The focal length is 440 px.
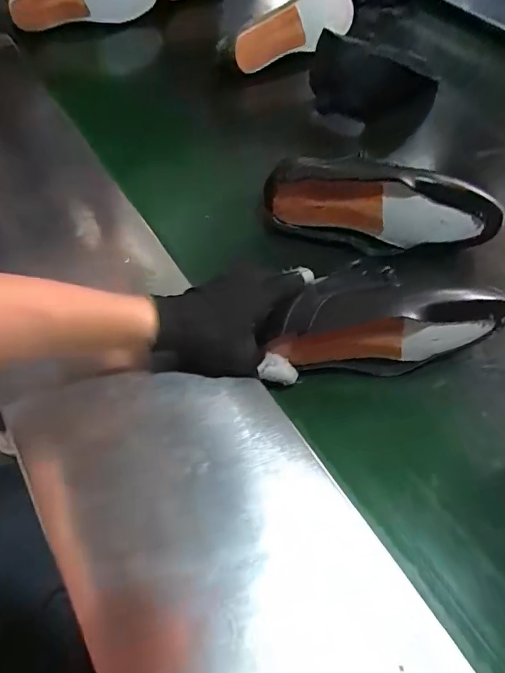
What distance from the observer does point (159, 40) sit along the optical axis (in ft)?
3.33

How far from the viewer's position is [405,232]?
0.54 m

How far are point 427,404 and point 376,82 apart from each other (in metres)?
0.49

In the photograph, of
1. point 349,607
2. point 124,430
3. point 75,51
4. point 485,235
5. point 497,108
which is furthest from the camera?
point 75,51

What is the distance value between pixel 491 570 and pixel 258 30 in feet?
2.77

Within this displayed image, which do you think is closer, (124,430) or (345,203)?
(124,430)

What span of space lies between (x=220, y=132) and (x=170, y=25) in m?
0.27

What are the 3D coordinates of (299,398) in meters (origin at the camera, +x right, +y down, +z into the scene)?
(0.048, 0.063, 0.442)

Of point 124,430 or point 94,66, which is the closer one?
point 124,430

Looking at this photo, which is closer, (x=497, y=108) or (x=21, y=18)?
(x=497, y=108)

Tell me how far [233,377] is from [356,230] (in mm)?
257

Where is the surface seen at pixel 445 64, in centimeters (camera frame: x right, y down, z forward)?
(35.5, -49.8, 84.5)

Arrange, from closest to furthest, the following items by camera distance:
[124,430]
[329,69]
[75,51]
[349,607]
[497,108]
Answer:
[349,607]
[124,430]
[329,69]
[497,108]
[75,51]

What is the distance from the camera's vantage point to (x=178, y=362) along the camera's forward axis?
43.1 cm

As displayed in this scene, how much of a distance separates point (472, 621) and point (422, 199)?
1.376 ft

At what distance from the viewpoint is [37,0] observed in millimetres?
903

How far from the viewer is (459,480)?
393 millimetres

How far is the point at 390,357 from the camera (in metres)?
0.45

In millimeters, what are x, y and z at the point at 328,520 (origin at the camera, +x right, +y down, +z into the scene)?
(62, 151, 351)

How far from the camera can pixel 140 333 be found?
37.5 centimetres

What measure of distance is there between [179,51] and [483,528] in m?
1.12

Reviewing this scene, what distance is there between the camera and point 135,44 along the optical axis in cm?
100.1

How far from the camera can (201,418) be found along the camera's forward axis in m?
0.40
